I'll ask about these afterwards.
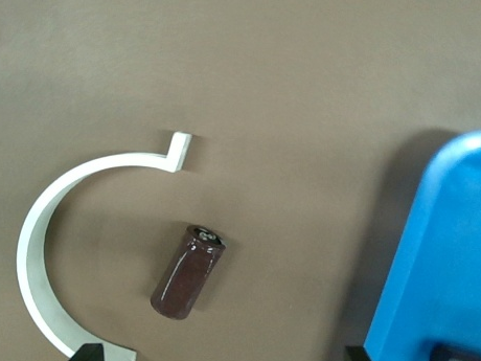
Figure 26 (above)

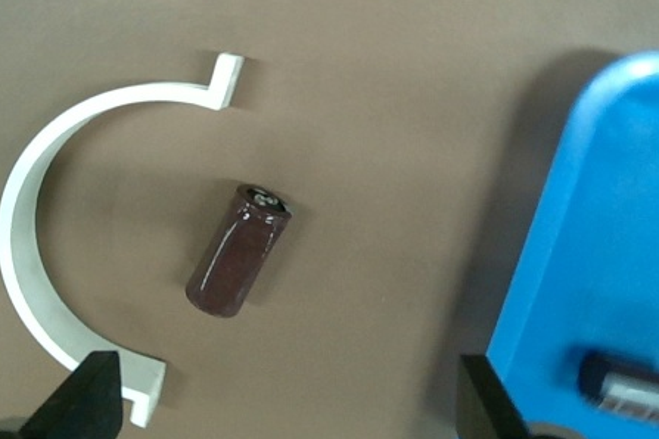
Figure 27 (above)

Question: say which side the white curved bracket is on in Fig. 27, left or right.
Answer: left

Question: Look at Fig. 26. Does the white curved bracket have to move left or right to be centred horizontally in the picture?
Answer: right

